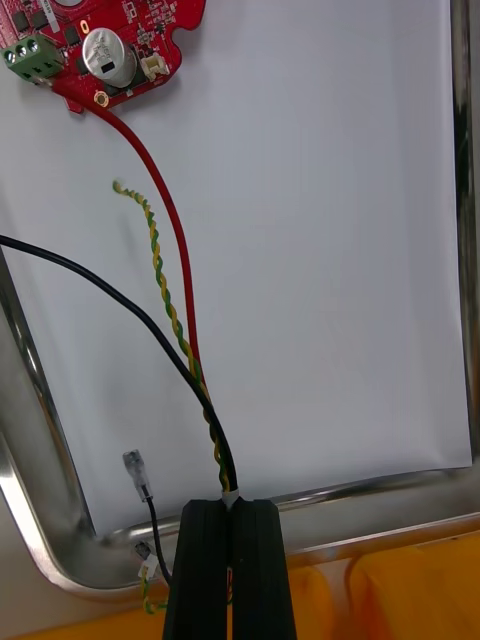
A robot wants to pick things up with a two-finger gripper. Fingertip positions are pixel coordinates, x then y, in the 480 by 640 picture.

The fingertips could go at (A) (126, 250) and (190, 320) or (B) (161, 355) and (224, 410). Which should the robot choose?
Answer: B

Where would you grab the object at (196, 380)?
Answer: [[183, 419], [192, 314]]

